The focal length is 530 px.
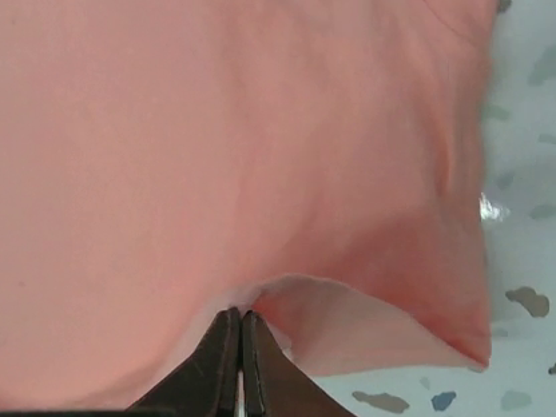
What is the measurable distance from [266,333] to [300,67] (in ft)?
0.530

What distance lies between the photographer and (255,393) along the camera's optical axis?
0.085 metres

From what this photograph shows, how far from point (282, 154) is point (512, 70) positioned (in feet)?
0.348

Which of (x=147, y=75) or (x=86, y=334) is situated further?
(x=86, y=334)

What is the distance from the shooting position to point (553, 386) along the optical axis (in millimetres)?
251

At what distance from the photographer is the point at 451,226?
0.243 meters

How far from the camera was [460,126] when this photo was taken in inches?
9.05

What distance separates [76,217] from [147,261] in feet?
0.186

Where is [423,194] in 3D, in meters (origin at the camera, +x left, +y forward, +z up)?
(-0.065, 0.243, 0.006)

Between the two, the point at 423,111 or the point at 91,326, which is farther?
the point at 91,326

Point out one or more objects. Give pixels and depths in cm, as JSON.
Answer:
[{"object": "salmon cloth", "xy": [142, 131], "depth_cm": 29.5}]

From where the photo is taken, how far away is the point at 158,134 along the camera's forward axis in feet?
0.955

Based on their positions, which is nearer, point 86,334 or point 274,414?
point 274,414

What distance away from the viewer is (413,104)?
0.774 feet

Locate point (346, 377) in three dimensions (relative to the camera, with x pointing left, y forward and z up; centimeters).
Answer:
(-3.9, 29.4, -9.6)

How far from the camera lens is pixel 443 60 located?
8.90 inches

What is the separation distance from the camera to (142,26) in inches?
10.82

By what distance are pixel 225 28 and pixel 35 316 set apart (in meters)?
0.260
